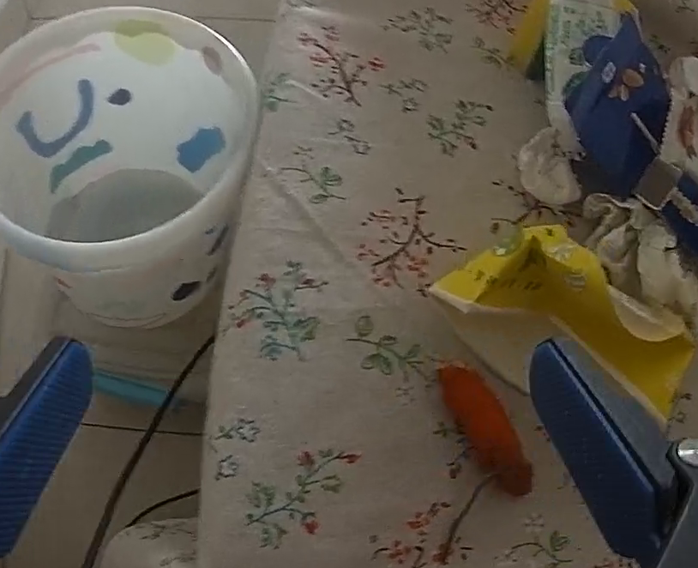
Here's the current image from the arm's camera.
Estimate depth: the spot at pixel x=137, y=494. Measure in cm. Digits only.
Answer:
46.7
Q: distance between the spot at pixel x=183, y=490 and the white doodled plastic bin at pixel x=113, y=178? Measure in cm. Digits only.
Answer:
30.8
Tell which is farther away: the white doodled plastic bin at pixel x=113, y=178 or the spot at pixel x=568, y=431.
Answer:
white doodled plastic bin at pixel x=113, y=178
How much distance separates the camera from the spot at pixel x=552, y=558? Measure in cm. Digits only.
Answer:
21.6
